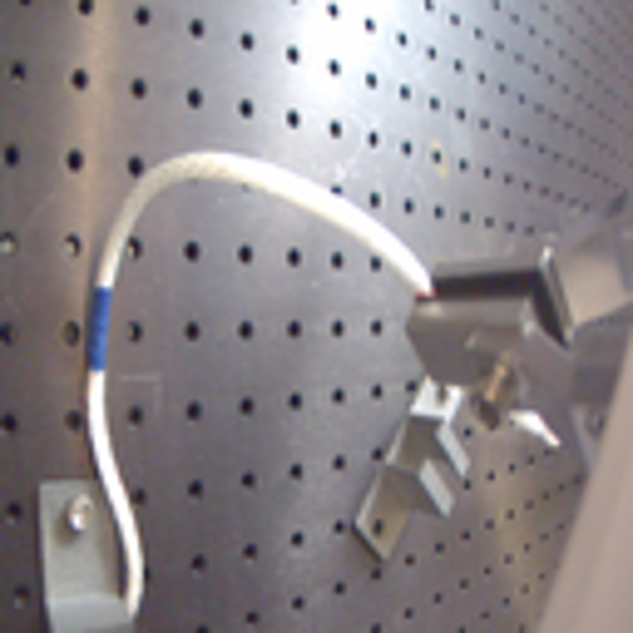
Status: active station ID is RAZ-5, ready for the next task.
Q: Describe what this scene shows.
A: A white cable with a blue band curves across a grey metal panel covered in rows of holes. One end is at a metal piece on the right, and the other reaches a grey bracket at the lower left. Another stepped metal bracket sits on the panel near the middle.
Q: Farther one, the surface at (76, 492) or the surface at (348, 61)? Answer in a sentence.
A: The surface at (348, 61) is the more distant one.
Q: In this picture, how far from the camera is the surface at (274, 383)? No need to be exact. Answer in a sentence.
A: The depth is 9 in.
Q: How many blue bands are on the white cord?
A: Just one.
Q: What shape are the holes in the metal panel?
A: The holes in the panel are round.
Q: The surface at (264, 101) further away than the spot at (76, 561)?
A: yes
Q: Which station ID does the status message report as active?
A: The active station ID is RAZ-5.
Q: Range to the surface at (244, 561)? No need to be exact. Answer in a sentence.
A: The surface at (244, 561) sits about 9 in away.
